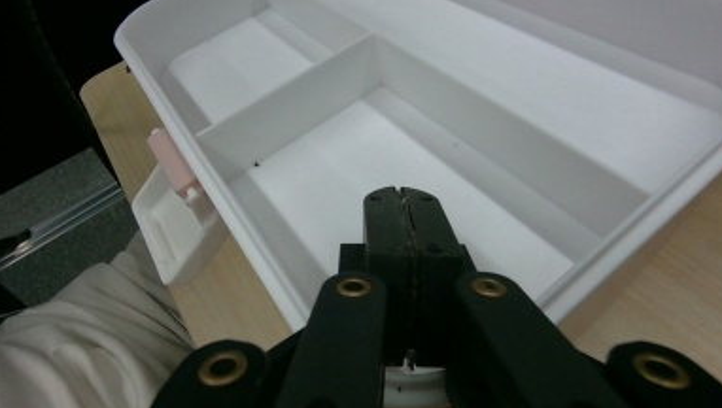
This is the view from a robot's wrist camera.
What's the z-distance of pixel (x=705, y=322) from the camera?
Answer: 18.7 cm
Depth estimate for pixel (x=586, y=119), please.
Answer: 13.6 cm
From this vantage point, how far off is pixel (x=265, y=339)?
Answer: 22.4 cm
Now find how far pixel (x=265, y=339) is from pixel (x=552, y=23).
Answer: 20.6 cm
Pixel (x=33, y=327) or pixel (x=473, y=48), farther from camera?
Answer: pixel (x=33, y=327)
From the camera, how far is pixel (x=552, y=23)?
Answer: 16.9 cm
